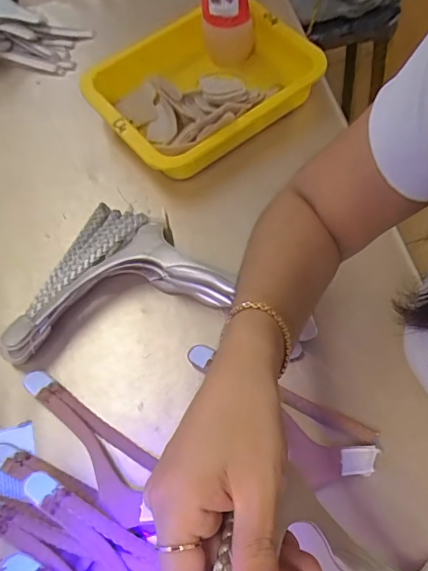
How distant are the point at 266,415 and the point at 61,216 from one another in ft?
1.463

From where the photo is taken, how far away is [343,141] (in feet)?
1.176

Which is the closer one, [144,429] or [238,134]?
[144,429]

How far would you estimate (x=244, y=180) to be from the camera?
23.41 inches

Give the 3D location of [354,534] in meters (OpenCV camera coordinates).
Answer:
(0.126, 0.224, 0.352)

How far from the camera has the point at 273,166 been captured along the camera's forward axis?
608 mm

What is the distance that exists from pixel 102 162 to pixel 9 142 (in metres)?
0.122

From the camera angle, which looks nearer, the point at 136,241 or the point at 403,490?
the point at 403,490

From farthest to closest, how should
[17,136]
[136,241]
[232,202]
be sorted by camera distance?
[17,136]
[232,202]
[136,241]

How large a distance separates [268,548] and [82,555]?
266 mm

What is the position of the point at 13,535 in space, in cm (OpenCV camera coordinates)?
(-16.9, 21.2, 35.6)

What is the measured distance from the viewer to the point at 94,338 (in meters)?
0.490

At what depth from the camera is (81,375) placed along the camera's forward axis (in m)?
0.468

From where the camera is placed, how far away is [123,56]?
2.105 feet

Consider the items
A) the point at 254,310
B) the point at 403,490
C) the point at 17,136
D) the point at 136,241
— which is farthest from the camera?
the point at 17,136

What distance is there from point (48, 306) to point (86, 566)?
0.256 metres

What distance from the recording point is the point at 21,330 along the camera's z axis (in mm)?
464

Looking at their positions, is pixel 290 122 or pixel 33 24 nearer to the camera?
pixel 290 122

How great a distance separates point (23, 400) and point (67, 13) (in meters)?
0.567

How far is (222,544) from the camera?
0.183 metres

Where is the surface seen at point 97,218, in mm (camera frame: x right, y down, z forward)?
(-129, -65, 557)

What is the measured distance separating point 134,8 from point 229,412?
0.736m

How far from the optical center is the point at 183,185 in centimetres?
58.6
